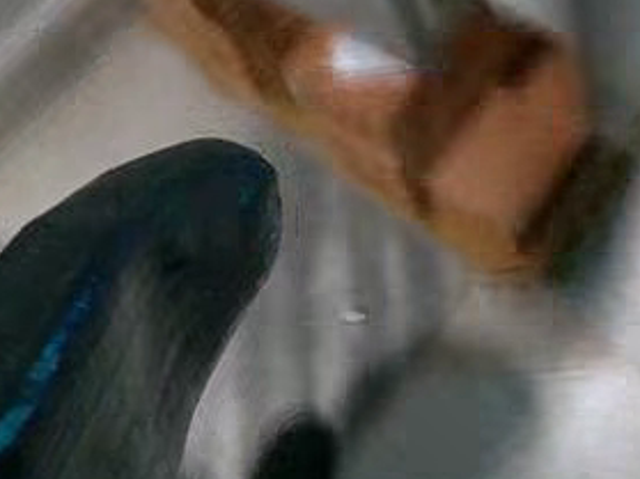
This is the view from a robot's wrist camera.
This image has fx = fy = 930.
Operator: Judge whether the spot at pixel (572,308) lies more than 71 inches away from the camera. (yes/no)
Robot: no
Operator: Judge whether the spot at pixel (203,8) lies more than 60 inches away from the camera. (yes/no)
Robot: no
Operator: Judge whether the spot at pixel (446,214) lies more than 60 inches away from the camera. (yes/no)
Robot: no
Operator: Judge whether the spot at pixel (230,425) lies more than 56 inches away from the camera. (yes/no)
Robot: no
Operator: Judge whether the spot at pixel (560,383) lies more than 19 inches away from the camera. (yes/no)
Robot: yes
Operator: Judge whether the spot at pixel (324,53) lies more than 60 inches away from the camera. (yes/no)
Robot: no
